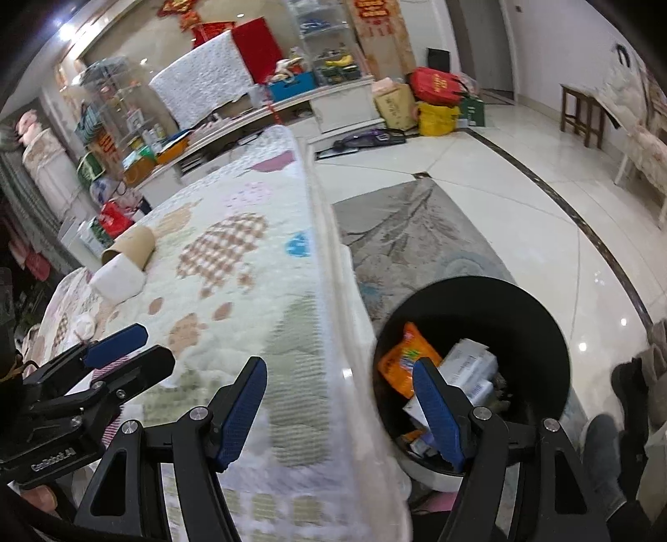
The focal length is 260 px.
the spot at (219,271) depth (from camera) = 9.7 inches
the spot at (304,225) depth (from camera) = 9.8 inches
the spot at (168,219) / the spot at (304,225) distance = 13.7 inches
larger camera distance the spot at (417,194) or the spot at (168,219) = the spot at (417,194)
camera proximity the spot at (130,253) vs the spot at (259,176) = the spot at (130,253)
